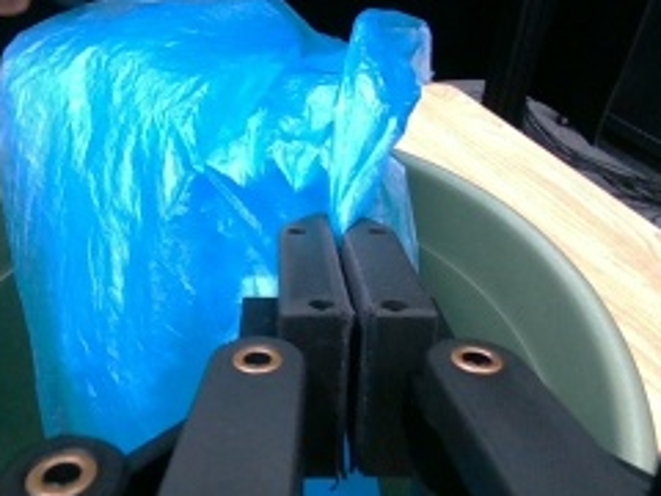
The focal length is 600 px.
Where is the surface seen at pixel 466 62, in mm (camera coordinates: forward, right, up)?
(1630, 359, 496)

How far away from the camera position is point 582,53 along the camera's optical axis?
1517mm

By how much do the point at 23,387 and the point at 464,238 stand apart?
17.7cm

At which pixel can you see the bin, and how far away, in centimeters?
(516,268), 20.2 centimeters

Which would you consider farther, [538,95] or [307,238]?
[538,95]

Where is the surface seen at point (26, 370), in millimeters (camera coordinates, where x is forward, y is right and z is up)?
(222, -119, -48)

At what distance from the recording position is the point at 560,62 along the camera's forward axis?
1.57 m

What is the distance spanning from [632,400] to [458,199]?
9.2 cm

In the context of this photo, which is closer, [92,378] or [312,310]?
[312,310]

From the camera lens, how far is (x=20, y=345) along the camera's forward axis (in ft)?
0.71

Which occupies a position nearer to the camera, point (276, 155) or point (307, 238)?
point (307, 238)

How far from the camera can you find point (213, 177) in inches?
4.93

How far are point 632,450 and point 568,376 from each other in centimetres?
3.9

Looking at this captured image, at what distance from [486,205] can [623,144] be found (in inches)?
62.17

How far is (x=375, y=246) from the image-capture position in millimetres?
98

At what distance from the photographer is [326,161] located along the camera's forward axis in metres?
0.13

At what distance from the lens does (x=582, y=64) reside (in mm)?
1527

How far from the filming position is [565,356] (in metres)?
0.18

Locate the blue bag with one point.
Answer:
[158,186]
